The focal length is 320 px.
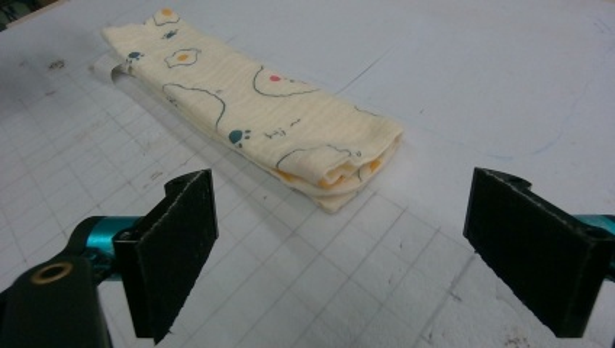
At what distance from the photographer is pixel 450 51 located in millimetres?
248

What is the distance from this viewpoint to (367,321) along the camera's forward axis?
5.54 inches

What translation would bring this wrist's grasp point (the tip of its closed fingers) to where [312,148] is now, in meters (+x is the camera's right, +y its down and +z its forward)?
(-0.006, -0.020, 0.052)

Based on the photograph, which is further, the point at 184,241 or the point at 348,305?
the point at 348,305

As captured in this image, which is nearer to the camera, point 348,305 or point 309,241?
point 348,305

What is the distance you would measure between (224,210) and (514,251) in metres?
0.15

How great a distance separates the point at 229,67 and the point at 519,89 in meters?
0.21

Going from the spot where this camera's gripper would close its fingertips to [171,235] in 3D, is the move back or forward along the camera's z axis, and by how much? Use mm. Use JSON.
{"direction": "back", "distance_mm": 37}

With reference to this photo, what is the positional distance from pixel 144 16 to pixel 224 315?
0.38 metres

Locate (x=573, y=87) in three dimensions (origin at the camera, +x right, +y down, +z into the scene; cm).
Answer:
(17.5, -5.6, 20.5)

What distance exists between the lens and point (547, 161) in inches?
6.89

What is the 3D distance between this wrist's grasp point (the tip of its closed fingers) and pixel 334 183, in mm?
54

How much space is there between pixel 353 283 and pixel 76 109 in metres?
0.28

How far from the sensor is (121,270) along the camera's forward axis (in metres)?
0.07

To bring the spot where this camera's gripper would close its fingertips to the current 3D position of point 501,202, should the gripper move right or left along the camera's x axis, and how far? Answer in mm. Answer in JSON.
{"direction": "right", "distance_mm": 43}

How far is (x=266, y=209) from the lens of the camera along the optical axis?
0.606ft

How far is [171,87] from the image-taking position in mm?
235

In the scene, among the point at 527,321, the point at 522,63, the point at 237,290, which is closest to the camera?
the point at 527,321

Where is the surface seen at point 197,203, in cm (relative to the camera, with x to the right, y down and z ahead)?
(-3.2, 0.9, 9.2)

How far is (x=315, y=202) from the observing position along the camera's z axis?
7.05 inches

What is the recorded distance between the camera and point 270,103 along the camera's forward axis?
0.21 meters

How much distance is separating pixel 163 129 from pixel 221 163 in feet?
0.22

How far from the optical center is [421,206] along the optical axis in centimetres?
17.1

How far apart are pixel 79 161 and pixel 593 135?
0.34 meters

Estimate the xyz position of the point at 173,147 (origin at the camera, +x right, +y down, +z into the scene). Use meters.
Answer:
(-0.097, -0.019, 0.229)

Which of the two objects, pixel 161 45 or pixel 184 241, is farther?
pixel 161 45

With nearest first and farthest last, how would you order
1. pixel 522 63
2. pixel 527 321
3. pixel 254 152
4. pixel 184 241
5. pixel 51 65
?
pixel 184 241 → pixel 527 321 → pixel 254 152 → pixel 522 63 → pixel 51 65
